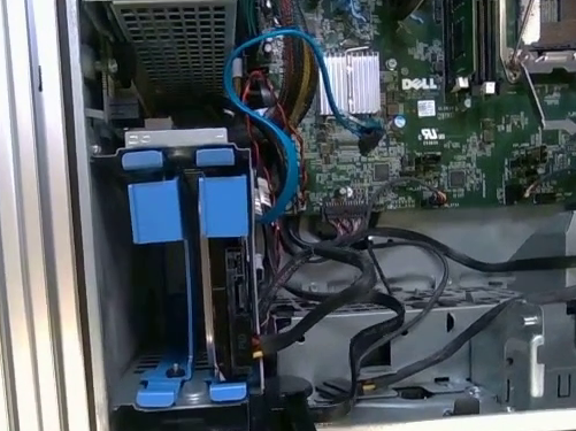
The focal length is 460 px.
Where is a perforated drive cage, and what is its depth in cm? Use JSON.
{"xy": [179, 37], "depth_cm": 21.8}
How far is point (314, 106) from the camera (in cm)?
33.0
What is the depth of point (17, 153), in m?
0.344
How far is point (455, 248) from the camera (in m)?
0.362
